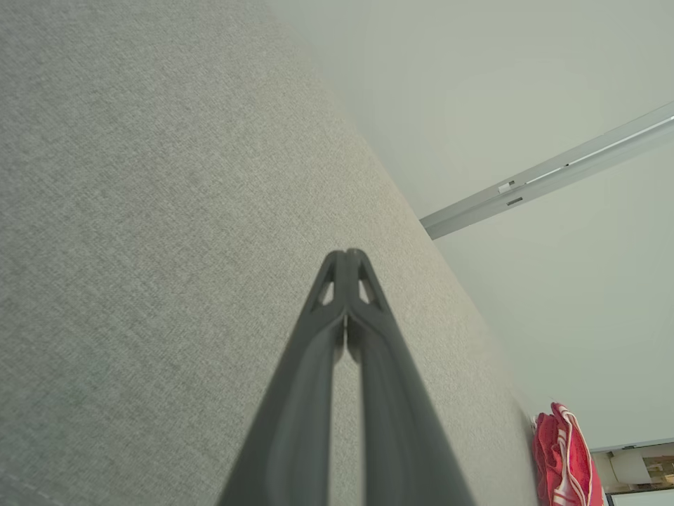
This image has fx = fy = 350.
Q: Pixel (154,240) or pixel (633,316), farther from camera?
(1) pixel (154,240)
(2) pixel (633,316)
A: (2)
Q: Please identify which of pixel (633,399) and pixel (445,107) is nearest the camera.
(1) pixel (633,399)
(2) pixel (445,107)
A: (2)
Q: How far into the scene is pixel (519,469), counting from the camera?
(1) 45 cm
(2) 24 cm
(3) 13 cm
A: (1)
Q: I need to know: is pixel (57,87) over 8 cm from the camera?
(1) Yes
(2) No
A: (1)
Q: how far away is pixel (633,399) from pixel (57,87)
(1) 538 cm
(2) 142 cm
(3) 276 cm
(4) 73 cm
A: (2)
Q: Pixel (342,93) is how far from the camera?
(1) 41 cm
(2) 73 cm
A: (2)
